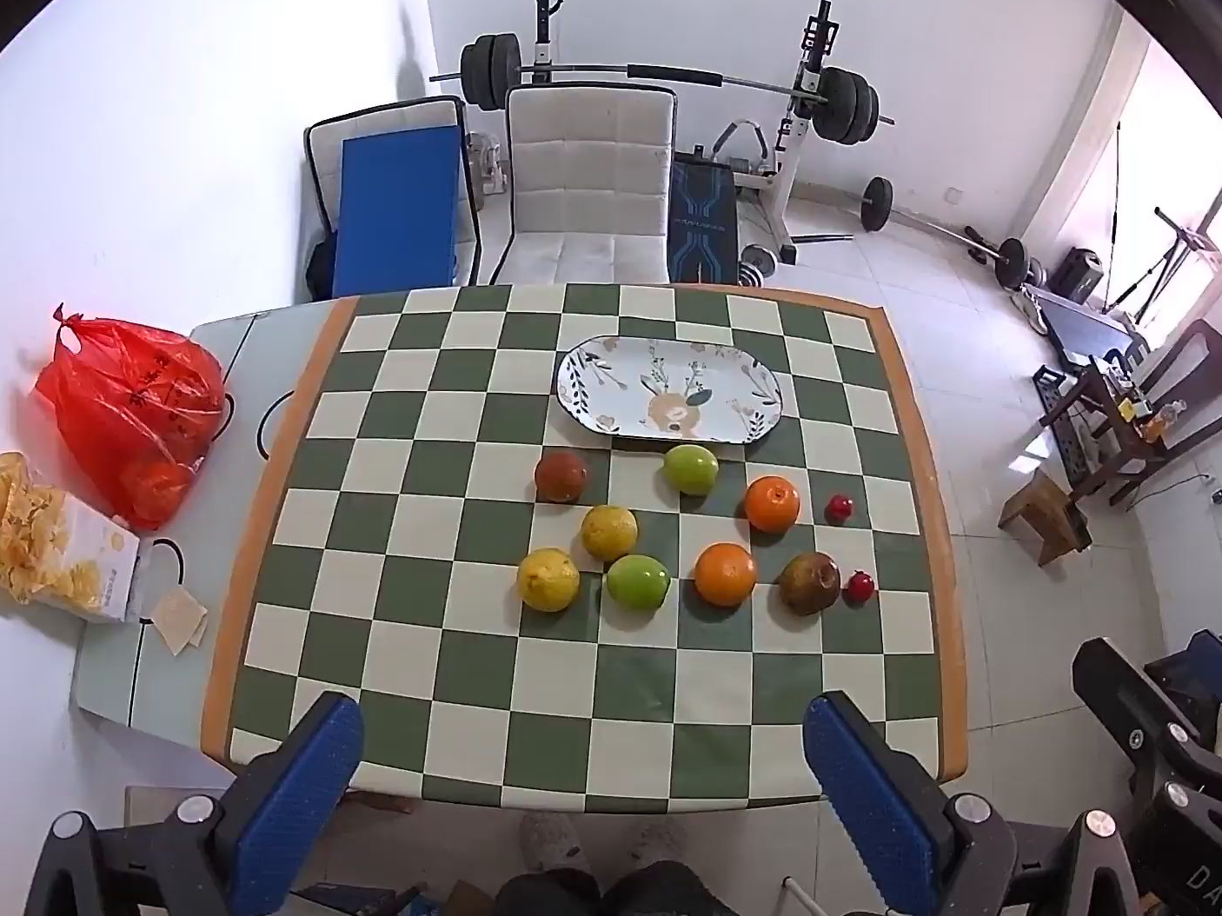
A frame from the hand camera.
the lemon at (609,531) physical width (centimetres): 6.0
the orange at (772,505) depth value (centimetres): 54.4
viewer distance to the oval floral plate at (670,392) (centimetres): 64.4
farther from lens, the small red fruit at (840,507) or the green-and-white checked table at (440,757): small red fruit
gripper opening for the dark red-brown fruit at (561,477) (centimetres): 5.8
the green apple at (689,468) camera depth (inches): 22.0
